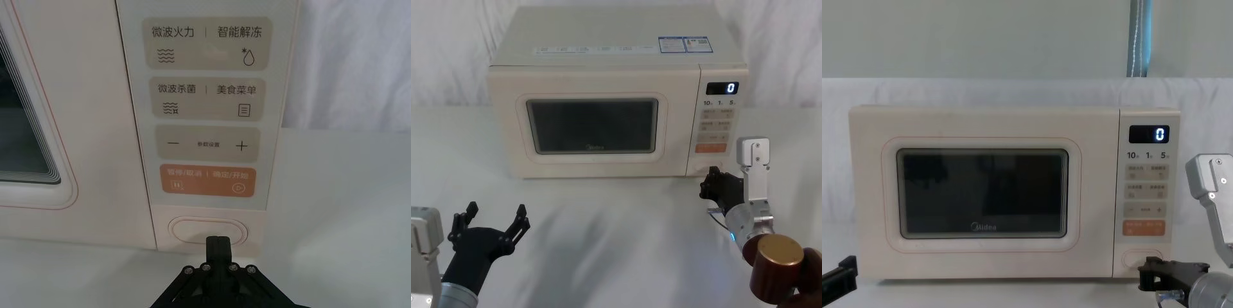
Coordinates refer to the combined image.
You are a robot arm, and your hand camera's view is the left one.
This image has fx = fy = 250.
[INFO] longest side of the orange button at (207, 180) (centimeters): 5.9
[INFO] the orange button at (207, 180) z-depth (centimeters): 15.8
